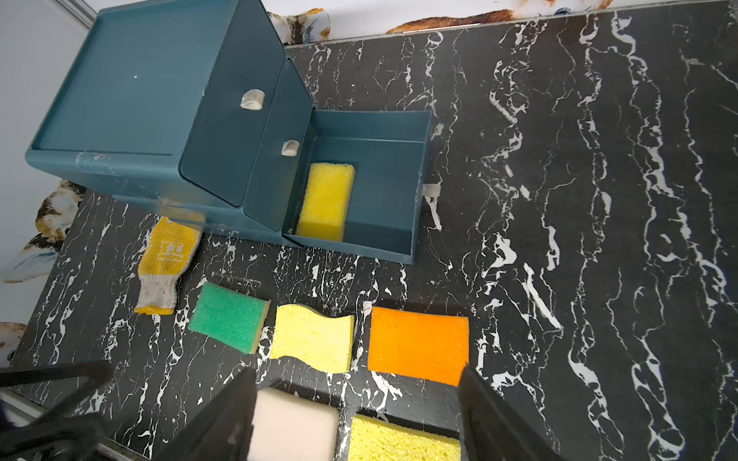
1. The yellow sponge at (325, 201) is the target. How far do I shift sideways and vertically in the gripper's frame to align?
52 mm to the left, then 44 mm down
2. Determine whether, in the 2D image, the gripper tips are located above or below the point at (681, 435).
above
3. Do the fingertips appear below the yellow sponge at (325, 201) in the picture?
yes
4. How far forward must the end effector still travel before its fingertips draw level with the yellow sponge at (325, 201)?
around 301 mm
